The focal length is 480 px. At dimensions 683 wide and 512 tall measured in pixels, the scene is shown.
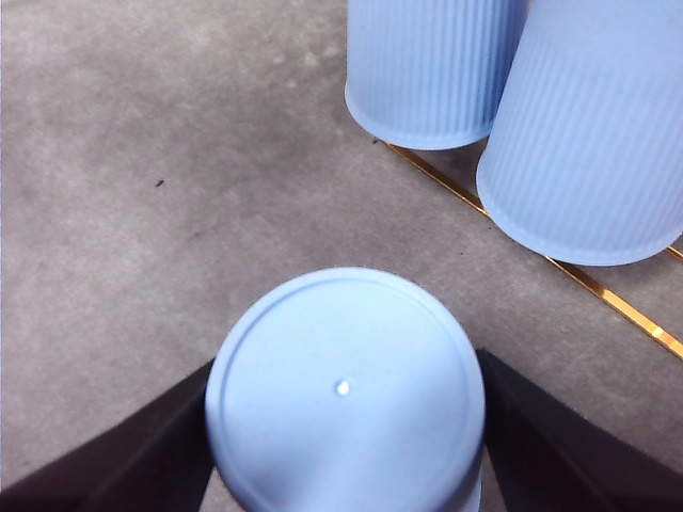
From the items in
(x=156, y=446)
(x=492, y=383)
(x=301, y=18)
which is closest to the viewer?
(x=156, y=446)

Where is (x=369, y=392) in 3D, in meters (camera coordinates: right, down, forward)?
(0.004, 0.028, 0.098)

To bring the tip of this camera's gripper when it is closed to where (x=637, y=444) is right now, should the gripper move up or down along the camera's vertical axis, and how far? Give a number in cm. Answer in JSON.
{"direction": "down", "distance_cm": 4.5}

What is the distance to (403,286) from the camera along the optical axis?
11.1 centimetres

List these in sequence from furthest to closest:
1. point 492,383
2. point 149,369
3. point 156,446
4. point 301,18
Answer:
point 301,18 → point 149,369 → point 492,383 → point 156,446

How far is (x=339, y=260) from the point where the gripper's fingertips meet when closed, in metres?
0.12

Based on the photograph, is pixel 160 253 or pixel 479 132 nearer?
pixel 479 132

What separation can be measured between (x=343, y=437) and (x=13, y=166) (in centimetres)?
28.5

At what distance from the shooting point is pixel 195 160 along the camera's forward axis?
27.4 centimetres

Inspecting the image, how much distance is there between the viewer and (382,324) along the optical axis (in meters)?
0.11

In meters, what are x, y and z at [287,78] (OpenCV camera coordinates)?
(-0.039, -0.110, 0.300)

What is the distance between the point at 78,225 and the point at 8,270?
0.04m

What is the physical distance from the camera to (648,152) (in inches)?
5.47

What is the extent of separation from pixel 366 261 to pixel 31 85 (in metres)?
0.26

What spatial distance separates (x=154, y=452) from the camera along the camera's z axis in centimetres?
8.3

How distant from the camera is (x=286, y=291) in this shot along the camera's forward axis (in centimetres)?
11.2

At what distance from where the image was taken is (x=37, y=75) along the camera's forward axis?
0.32 meters

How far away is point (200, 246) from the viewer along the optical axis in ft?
0.81

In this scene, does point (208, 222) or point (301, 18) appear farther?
point (301, 18)

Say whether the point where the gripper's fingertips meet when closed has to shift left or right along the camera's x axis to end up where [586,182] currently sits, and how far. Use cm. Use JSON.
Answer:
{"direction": "right", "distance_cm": 7.4}

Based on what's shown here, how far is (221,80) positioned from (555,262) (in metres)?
0.22

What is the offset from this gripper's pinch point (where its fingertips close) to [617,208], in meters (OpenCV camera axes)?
(0.086, -0.045, 0.034)

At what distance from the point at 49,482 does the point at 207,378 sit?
1.53 inches

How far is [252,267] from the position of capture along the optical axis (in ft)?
0.79

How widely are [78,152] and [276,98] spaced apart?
12.0 centimetres

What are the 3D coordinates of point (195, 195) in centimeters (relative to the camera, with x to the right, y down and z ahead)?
(-8.4, -3.2, 26.3)

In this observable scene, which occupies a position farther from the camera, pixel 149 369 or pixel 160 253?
pixel 160 253
